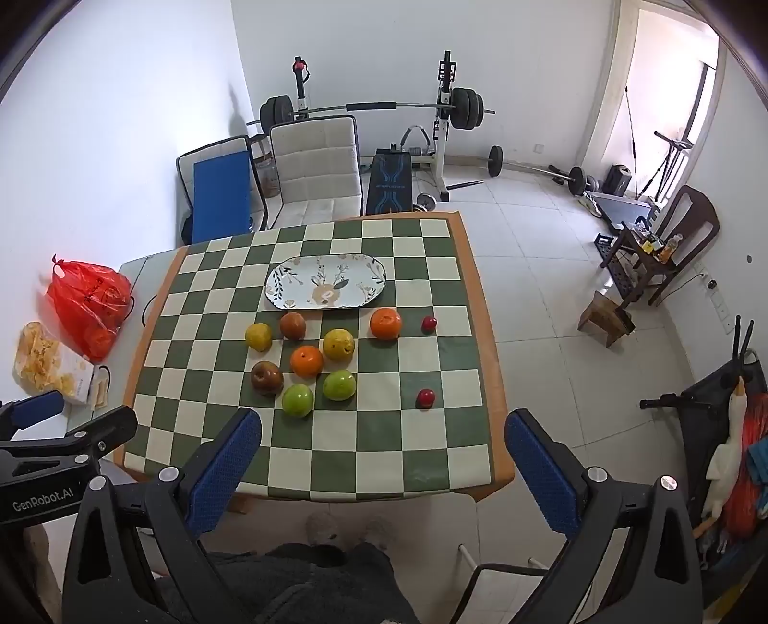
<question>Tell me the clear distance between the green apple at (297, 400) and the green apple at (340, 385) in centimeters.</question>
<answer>2.1</answer>
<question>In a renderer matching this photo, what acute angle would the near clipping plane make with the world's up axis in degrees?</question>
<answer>56</answer>
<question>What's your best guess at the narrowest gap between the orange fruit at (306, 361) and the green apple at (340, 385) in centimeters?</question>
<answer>2.7</answer>
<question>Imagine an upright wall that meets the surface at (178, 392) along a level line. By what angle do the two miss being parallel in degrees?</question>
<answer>90</answer>
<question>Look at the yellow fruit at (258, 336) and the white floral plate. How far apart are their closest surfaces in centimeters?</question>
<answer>7.2</answer>
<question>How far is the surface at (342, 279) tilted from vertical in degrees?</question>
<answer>87</answer>
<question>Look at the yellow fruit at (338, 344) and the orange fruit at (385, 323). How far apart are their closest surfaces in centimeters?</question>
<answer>4.0</answer>
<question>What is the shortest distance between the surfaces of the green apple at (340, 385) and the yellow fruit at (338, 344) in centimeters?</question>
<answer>3.2</answer>
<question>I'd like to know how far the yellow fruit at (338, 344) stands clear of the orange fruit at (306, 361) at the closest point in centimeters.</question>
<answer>0.9</answer>
